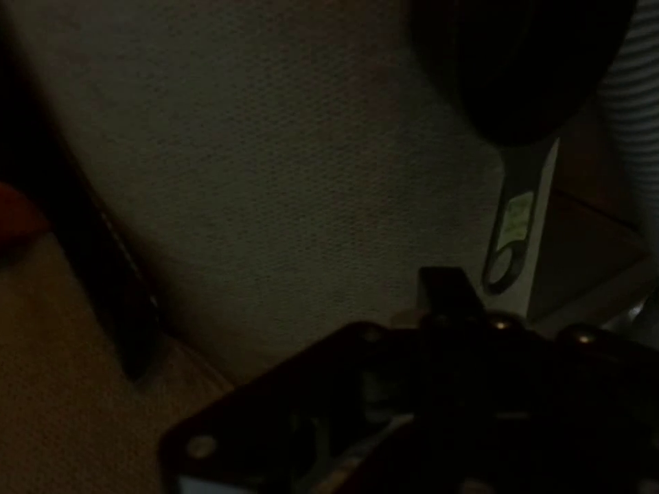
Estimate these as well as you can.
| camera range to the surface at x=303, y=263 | 24.5 centimetres |
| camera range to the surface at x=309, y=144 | 20.8 centimetres |
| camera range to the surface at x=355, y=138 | 20.7 centimetres |
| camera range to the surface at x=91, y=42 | 21.1 centimetres |
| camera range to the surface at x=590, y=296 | 99.6 centimetres |
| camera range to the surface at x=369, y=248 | 24.1 centimetres |
